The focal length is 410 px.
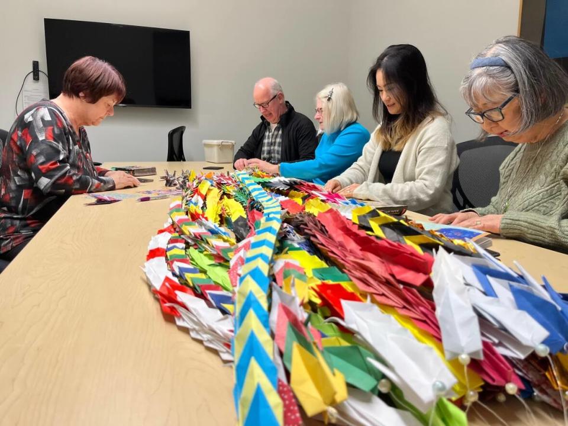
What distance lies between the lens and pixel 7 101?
4.16 m

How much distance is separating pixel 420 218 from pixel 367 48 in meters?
3.99

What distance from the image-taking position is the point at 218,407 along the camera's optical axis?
0.45 meters

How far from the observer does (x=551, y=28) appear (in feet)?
7.70

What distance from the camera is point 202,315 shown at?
58cm

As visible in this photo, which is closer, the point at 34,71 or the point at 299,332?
the point at 299,332

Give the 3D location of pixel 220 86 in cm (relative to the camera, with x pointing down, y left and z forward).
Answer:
(-147, 73, 479)

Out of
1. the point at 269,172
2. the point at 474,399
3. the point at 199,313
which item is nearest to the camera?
the point at 474,399

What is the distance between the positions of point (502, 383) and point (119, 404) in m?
0.40

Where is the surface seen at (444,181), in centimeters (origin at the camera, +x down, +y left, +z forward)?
(-14, -71, 184)

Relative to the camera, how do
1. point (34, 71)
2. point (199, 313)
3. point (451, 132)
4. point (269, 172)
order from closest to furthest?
point (199, 313)
point (451, 132)
point (269, 172)
point (34, 71)

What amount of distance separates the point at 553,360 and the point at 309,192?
0.85 m

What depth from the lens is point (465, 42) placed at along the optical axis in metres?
3.18

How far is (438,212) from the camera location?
1907mm

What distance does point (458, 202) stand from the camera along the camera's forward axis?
6.57ft

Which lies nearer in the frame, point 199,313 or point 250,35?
point 199,313

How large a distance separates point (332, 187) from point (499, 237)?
910 millimetres

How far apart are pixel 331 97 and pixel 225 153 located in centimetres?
151

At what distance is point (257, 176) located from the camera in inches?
61.7

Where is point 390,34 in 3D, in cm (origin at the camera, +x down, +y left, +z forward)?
(-183, -109, 423)

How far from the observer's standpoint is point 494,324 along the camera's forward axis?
43 centimetres

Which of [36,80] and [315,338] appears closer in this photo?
[315,338]

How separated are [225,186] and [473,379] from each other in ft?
3.13
